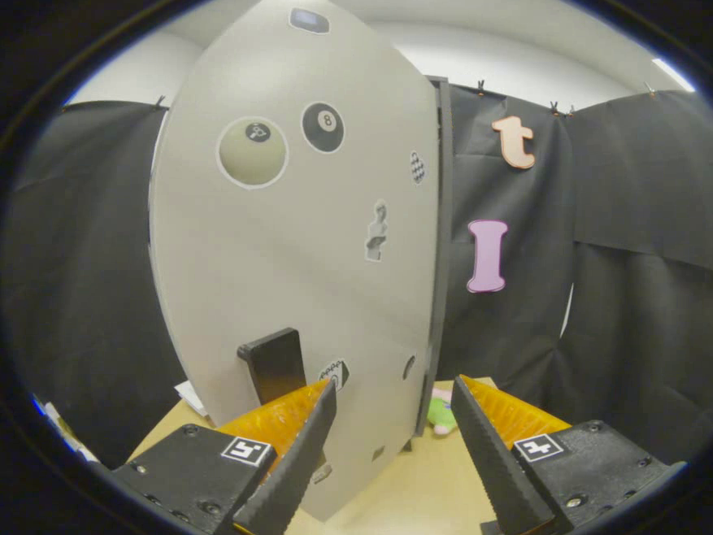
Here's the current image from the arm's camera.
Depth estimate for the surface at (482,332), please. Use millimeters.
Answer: 1005 millimeters
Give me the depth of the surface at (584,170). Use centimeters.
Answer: 74 centimeters
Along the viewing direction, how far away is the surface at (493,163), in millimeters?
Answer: 860 millimeters
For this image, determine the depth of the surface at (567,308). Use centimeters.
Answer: 92 centimeters
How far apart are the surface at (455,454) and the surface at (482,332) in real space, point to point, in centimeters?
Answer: 63 centimeters
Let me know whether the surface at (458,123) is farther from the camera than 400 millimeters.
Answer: yes
